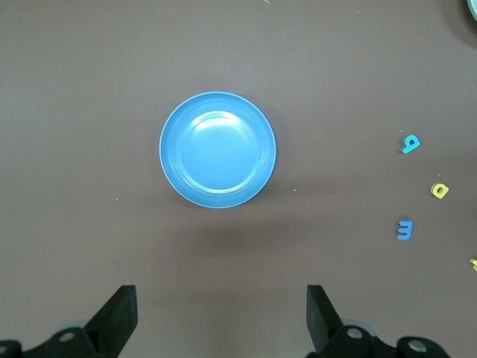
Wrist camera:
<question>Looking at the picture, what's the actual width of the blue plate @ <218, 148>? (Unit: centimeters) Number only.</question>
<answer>19.7</answer>
